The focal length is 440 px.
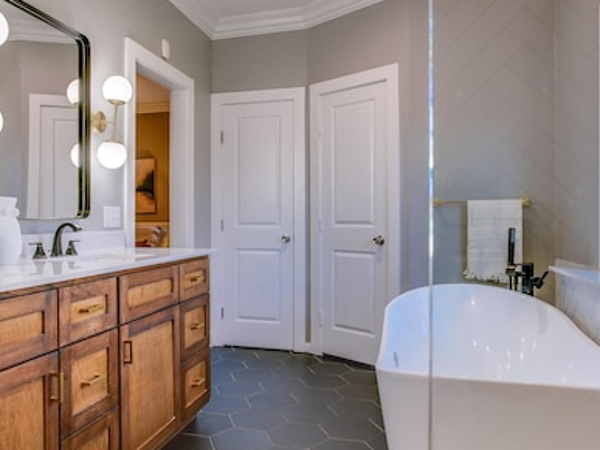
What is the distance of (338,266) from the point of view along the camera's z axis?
313 centimetres

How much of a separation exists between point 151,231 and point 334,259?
2453 millimetres

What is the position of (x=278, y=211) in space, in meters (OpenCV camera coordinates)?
(-0.18, -0.10, 3.43)

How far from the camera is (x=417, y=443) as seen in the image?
1.12 m

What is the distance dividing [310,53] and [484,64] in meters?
1.45

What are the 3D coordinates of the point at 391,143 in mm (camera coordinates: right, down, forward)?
(554, -501, 2741)

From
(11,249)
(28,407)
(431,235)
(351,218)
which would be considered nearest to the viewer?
(28,407)

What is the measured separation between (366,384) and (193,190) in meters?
1.78

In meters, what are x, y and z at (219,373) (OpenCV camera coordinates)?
(-0.54, 0.98, 2.91)

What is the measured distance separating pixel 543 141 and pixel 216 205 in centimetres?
228

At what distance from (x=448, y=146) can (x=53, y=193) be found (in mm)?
1939

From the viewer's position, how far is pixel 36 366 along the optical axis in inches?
47.0

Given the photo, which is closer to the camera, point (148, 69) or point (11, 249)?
point (11, 249)

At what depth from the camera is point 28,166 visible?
1744 mm

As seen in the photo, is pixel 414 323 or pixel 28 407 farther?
pixel 414 323

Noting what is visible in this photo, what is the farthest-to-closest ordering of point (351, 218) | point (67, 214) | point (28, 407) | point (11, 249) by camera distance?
point (351, 218)
point (67, 214)
point (11, 249)
point (28, 407)

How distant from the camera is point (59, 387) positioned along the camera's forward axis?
1.27 m

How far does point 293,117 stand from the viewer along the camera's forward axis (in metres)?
3.39

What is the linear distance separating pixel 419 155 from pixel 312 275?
3.90ft

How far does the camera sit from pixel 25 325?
1162 millimetres

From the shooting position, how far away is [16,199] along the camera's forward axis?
5.18 ft

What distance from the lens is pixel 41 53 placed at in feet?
5.96
